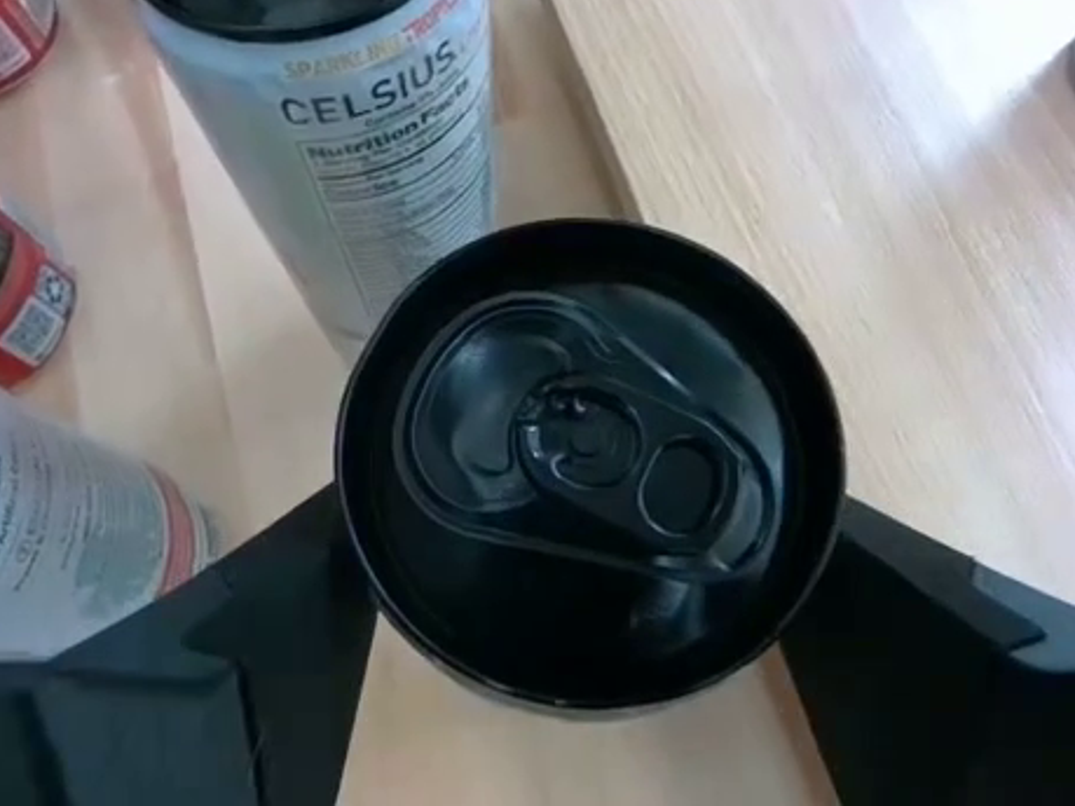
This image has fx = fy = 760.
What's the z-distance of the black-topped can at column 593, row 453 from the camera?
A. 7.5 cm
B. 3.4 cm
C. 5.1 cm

A

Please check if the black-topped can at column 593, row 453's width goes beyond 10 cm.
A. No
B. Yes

A

